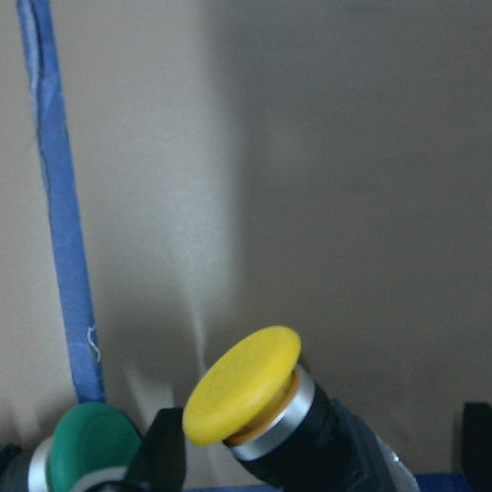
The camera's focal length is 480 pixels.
Question: State the up/down offset of the yellow-capped button from the gripper's pointing line in the gripper's frame.
a: 1.0 in up
b: 1.0 in down
Answer: a

Question: Sideways adjustment for the yellow-capped button?
a: 0.9 in to the right
b: 0.9 in to the left
Answer: b

